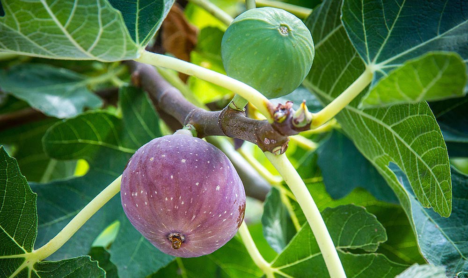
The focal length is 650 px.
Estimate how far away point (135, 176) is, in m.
0.256
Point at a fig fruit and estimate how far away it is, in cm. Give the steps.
Location: (182, 196)
Edges: (135, 153), (231, 238)
Size in the image = √((231 − 135)² + (238 − 153)²) = 128 px
True size ≈ 5.0 cm
Distance = focal length × true size ÷ size in the image = 650 × 5.0 ÷ 128 = 25.4 cm
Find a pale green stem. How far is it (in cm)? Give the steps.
Location: (209, 77)
Edges: (143, 51), (271, 104)
Size in the image = √((271 − 143)² + (104 − 51)²) = 139 px
True size ≈ 5.6 cm
Distance = focal length × true size ÷ size in the image = 650 × 5.6 ÷ 139 = 26.2 cm
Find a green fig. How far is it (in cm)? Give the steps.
Location: (267, 50)
Edges: (226, 31), (309, 70)
Size in the image = √((309 − 226)² + (70 − 31)²) = 92 px
True size ≈ 3.7 cm
Distance = focal length × true size ÷ size in the image = 650 × 3.7 ÷ 92 = 26.1 cm
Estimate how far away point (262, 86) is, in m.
0.265
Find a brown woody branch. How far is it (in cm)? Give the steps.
Location: (216, 118)
Edges: (132, 80), (288, 140)
Size in the image = √((288 − 132)² + (140 − 80)²) = 167 px
True size ≈ 7.2 cm
Distance = focal length × true size ÷ size in the image = 650 × 7.2 ÷ 167 = 28.0 cm
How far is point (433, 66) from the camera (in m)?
0.217
